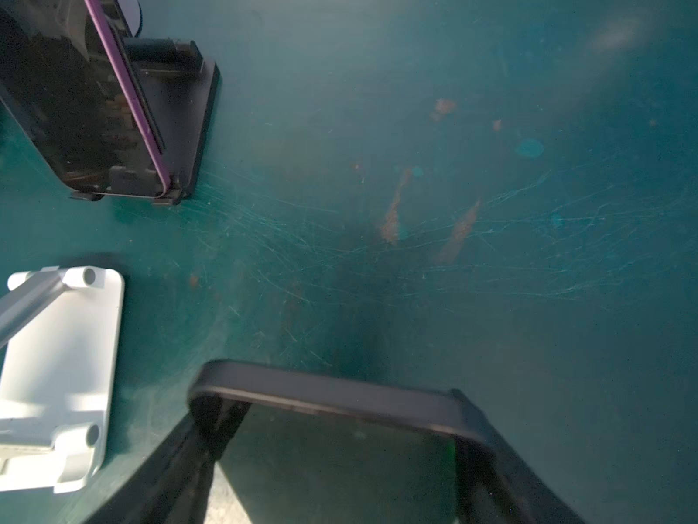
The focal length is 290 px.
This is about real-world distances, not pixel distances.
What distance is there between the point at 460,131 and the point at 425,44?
82 millimetres

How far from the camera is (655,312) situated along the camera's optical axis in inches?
7.95

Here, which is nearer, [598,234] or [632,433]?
[632,433]

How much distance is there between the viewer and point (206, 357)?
0.581 ft

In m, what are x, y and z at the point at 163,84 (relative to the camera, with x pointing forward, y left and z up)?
(0.210, 0.146, 0.130)

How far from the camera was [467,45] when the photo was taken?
0.796ft

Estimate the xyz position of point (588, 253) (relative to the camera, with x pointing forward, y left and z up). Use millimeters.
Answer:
(208, -156, 6)

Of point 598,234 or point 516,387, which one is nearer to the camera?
point 516,387

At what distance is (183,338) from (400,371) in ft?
0.44

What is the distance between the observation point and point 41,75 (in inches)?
5.03

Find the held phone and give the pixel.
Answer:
(323, 394)

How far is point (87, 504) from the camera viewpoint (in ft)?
0.52

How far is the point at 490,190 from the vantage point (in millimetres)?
214

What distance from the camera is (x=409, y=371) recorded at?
183 mm

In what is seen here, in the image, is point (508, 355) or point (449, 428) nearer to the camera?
point (449, 428)

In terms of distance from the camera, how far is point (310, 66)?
0.754ft

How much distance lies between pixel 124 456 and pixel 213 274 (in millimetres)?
106

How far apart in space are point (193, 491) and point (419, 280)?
0.499ft
